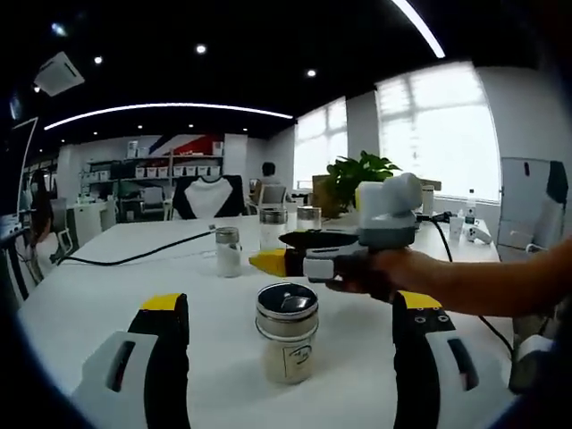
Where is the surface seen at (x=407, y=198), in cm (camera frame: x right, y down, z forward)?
(10.7, -1.3, 14.9)

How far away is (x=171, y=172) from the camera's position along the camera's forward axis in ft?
12.973

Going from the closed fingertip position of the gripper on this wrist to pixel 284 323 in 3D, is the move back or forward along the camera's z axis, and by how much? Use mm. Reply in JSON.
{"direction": "back", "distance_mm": 22}

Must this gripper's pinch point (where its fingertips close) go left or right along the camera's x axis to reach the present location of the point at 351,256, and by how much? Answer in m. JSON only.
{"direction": "right", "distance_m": 0.059}

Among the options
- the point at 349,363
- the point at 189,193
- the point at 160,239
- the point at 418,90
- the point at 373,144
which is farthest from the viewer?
the point at 373,144

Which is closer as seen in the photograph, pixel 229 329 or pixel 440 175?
pixel 229 329

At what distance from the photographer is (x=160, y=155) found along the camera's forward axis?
3.952 meters

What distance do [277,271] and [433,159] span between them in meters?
2.421

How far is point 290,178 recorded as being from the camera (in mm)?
4580

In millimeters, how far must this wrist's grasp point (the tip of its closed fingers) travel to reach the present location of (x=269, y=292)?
15

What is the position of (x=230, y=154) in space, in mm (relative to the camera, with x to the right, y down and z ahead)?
(-1714, -1637, 4842)

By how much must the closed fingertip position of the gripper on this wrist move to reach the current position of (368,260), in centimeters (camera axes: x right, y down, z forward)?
(7.8, -0.4, 4.5)

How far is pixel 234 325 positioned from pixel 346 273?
0.147 m

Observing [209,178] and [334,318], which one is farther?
[209,178]

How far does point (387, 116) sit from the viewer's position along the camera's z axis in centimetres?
221.6

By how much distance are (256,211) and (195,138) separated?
345.1cm

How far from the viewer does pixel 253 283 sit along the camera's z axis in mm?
306

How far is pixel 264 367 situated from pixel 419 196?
0.225 metres

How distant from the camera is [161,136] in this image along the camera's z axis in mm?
3986

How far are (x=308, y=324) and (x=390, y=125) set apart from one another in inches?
111.92

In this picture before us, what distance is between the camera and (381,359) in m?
0.131

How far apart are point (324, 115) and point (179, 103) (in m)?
2.878

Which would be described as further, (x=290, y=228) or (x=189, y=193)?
(x=189, y=193)

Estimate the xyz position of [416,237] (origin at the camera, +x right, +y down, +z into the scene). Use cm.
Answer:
(48.8, 9.4, 61.3)

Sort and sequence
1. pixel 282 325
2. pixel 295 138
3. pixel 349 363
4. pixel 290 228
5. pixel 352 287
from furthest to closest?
pixel 295 138
pixel 290 228
pixel 352 287
pixel 349 363
pixel 282 325

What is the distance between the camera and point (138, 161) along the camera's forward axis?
362.3 centimetres

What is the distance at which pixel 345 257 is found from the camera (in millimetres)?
170
